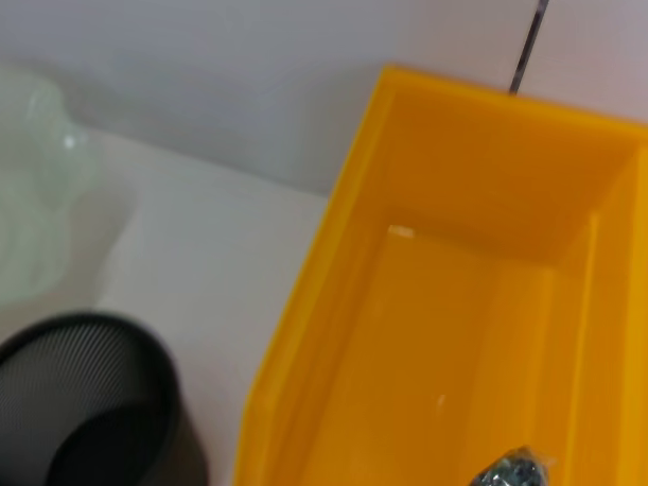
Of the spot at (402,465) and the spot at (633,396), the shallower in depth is the spot at (633,396).
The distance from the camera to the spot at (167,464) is 23.5 centimetres.
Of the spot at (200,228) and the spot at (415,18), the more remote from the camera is the spot at (200,228).
